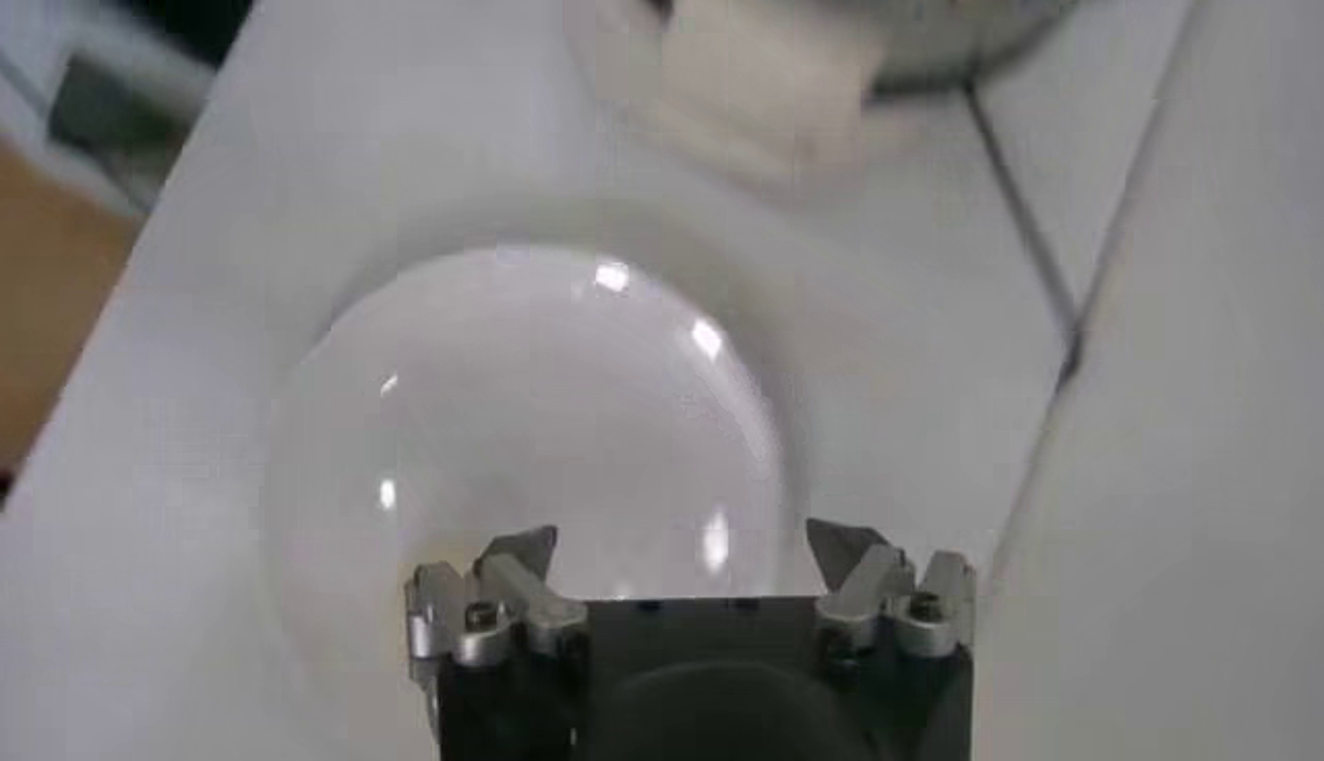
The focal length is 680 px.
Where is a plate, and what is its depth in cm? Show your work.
Position in the image: (522, 396)
Opposite edges: (271, 585), (737, 359)
Span in the image = √((737 - 271)² + (585 - 359)²) = 518 px
Real span ≈ 30.7 cm
Depth = focal length × real span / span in the image = 680 × 30.7 / 518 = 40.3 cm
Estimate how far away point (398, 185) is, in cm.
42.5
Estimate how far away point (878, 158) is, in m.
0.480
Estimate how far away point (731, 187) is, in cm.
46.1
